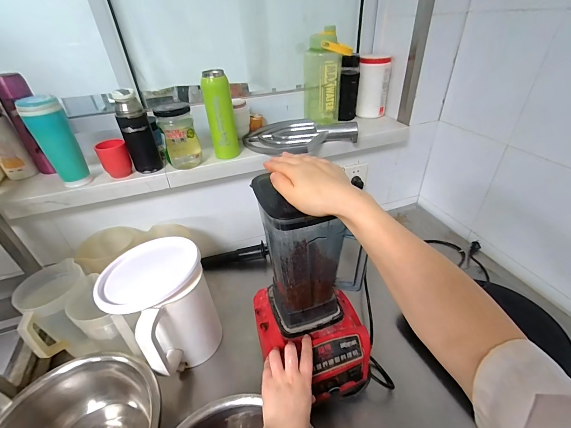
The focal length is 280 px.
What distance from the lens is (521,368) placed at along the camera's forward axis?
0.220 metres

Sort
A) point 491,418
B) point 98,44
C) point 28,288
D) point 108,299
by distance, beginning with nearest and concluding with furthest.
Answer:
point 491,418, point 108,299, point 28,288, point 98,44

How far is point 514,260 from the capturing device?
82.9cm

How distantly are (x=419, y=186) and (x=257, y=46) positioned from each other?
800 millimetres

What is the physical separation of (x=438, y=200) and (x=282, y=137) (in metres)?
0.657

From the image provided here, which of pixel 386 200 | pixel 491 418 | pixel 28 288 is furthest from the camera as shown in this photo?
pixel 386 200

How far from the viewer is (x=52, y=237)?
78.3 centimetres

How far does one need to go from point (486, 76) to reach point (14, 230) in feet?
4.424

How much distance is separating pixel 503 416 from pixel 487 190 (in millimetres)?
839

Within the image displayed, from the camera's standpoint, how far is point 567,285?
0.719m

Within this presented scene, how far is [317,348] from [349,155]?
67.8 cm

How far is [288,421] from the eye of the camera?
15.46 inches

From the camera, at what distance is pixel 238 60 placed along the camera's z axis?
34.32 inches

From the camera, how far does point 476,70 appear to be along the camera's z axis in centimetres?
84.5

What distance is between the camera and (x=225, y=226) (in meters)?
0.988

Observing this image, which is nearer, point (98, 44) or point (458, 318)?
point (458, 318)

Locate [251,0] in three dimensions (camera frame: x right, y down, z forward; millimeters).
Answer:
(-96, -602, 797)

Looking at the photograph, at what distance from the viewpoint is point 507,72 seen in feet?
2.509

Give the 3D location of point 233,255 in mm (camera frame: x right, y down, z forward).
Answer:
(-172, 136, 936)

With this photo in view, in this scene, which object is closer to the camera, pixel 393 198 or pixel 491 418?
pixel 491 418

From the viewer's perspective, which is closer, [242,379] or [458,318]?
[458,318]

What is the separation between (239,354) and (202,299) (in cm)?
26.7

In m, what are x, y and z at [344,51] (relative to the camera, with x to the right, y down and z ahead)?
(0.171, -0.470, 0.816)
